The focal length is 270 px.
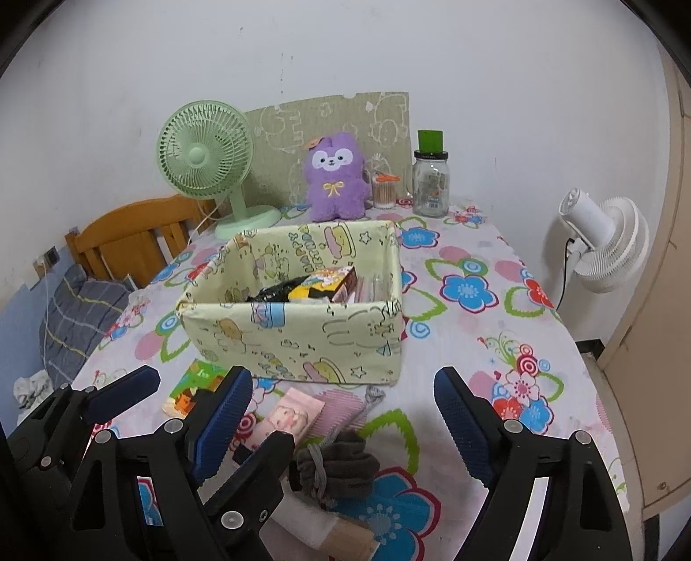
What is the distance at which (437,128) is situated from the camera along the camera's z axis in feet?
1.87

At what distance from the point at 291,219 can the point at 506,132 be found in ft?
1.98

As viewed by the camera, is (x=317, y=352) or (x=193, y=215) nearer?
(x=317, y=352)

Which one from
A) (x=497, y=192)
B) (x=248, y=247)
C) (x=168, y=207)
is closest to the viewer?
(x=248, y=247)

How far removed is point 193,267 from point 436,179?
0.53 meters

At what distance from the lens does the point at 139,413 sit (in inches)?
8.53

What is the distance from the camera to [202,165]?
0.44 metres

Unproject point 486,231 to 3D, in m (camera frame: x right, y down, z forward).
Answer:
(0.281, -0.101, 0.485)

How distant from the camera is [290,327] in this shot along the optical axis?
198 mm

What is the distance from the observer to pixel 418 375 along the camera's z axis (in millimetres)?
243

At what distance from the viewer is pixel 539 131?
51.0 cm

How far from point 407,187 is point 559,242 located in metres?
0.54

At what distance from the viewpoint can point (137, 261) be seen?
2.750 ft

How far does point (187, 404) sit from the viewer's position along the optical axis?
207 mm

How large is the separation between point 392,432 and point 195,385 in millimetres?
191

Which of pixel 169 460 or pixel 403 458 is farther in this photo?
pixel 403 458

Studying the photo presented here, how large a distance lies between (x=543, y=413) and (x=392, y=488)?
0.510 feet

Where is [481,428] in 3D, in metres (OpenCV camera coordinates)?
(0.043, 0.046, 0.069)

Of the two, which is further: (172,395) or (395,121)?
(395,121)

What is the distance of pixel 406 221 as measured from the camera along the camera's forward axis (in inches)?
21.56

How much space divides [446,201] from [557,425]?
1.576 feet

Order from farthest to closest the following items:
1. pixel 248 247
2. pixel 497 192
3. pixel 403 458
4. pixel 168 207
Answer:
pixel 168 207 > pixel 497 192 > pixel 248 247 > pixel 403 458

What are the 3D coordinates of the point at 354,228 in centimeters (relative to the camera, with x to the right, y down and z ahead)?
(1.0, -6.0, 30.9)
